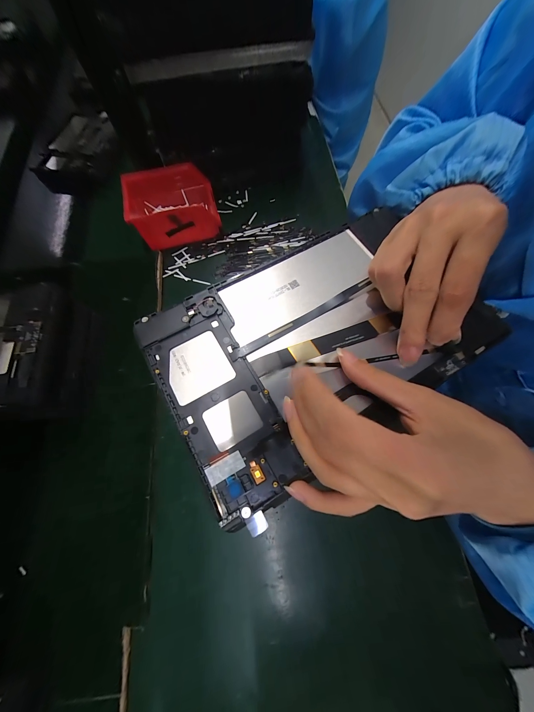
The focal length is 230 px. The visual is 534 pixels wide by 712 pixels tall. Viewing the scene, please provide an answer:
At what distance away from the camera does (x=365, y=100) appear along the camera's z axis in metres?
0.652

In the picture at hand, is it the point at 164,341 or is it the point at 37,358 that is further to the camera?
the point at 37,358

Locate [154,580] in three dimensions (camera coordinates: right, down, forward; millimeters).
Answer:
(-125, 248, 249)

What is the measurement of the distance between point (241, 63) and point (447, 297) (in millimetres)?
426

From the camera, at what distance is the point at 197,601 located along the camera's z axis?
25.1 centimetres

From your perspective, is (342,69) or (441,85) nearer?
(441,85)

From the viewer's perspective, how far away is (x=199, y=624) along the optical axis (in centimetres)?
24.6

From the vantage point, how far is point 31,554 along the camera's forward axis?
0.260 meters

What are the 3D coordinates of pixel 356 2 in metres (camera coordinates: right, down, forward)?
(0.177, -0.703, 0.448)

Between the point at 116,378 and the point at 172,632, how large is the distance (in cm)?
29.7

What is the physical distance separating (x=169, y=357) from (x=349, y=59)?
79.8 centimetres

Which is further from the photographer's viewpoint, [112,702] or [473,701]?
[473,701]

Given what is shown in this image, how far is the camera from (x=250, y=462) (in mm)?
135

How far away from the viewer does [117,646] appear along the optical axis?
0.227 meters

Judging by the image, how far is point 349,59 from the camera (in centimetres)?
50.8

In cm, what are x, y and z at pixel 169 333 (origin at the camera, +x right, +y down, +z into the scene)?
(-7.0, -1.6, 16.3)

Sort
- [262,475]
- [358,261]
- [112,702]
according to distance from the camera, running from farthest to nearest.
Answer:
[112,702] > [358,261] > [262,475]

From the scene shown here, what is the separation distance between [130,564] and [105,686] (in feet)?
0.308

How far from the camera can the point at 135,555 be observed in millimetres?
256

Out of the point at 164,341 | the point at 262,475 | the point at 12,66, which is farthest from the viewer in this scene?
the point at 12,66

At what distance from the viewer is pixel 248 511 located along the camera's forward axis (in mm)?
125

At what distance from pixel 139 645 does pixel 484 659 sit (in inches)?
15.14

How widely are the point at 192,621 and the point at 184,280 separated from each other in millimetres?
450
